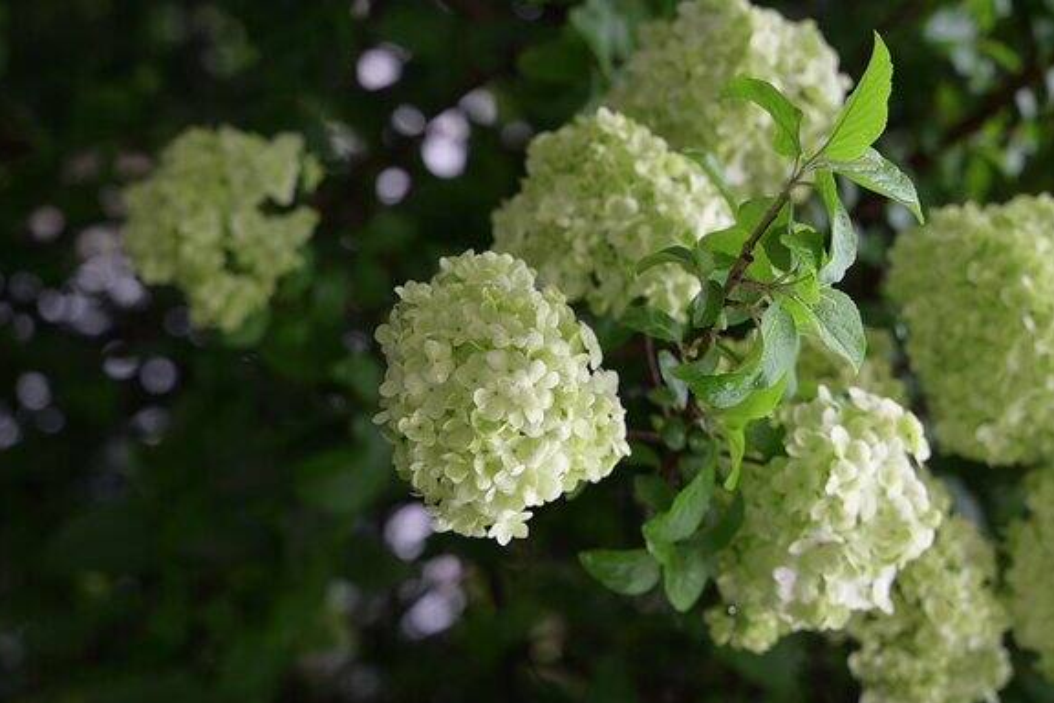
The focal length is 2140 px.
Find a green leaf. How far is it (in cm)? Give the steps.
Location: (862, 108)
Edge pixels: (842, 160), (884, 43)
Span in pixels = sqrt((884 - 842)^2 + (160 - 43)^2) = 124 px
True span: about 5.2 cm
Distance = focal length * true span / span in pixels = 2140 * 5.2 / 124 = 89.7 cm
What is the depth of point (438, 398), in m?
0.92
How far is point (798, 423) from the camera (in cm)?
104.4
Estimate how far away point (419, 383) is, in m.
0.92
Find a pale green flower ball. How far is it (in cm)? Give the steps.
Location: (493, 396)
Edge pixels: (452, 257), (526, 535)
Span in pixels = sqrt((526 - 452)^2 + (535 - 257)^2) = 288 px
True span: about 12.4 cm
Distance = focal length * true span / span in pixels = 2140 * 12.4 / 288 = 92.1 cm
